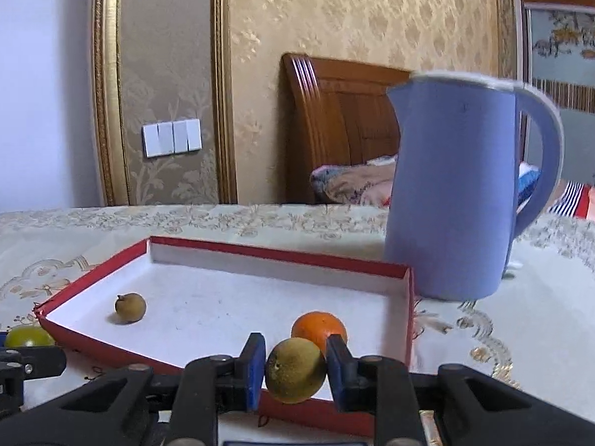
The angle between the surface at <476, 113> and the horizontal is 86 deg.
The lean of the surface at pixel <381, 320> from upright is 86 deg.
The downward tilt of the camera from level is 20 deg.
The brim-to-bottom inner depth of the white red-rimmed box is 3.2 centimeters.
